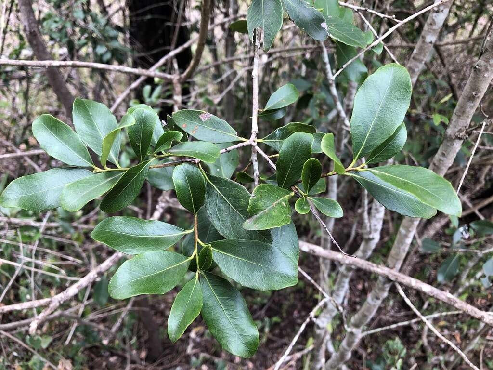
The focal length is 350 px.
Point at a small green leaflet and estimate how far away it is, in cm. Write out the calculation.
Pixel: (409, 190)
Endpoints: (348, 173), (460, 205)
Apparent size = sqrt((460 - 348)^2 + (205 - 173)^2) = 116 px
True size ≈ 7.0 cm
Distance = focal length * true size / apparent size = 350 * 7.0 / 116 = 21.1 cm
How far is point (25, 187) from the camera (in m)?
0.24
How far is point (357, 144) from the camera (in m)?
0.23
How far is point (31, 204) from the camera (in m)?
0.24
